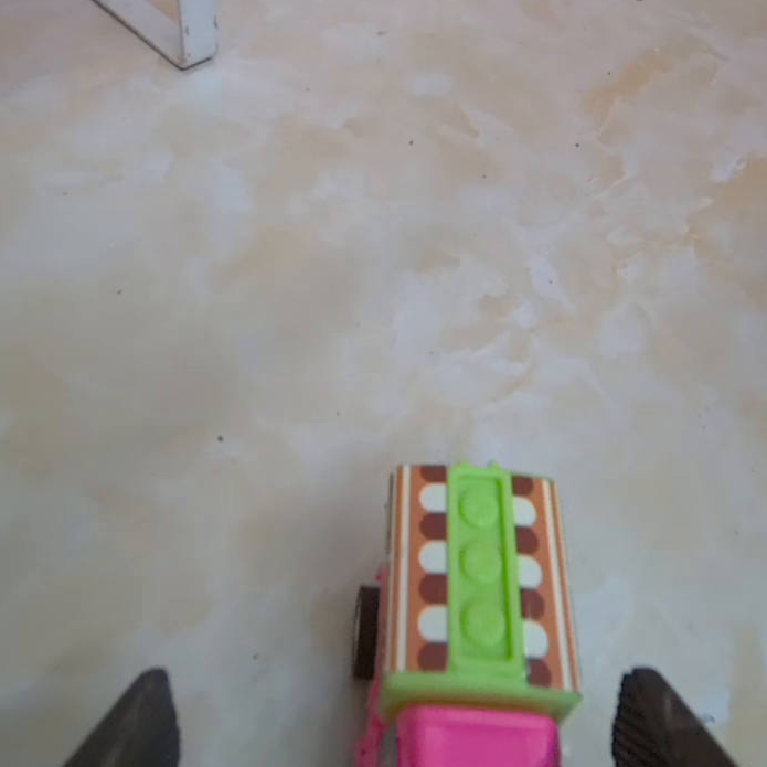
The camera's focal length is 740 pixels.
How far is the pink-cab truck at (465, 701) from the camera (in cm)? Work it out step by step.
Actual span ≈ 2.6 cm
Edges: (369, 697), (574, 706)
Span in the image = √((574 - 369)² + (706 - 697)²) = 205 px
Distance from the camera = focal length × actual span / span in the image = 740 × 2.6 / 205 = 9.4 cm
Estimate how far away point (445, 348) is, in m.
0.166
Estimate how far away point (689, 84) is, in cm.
25.1
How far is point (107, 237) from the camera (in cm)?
17.6
